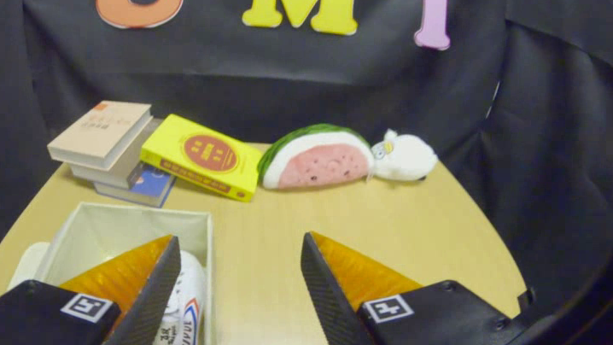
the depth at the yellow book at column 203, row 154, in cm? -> 57.1 centimetres.
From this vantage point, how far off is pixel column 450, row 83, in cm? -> 92.8 centimetres.
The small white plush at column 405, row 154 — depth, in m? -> 0.706 metres.
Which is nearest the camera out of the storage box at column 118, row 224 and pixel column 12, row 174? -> The storage box at column 118, row 224.
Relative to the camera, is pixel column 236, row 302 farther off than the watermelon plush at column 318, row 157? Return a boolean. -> False
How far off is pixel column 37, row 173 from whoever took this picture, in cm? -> 62.7 centimetres.
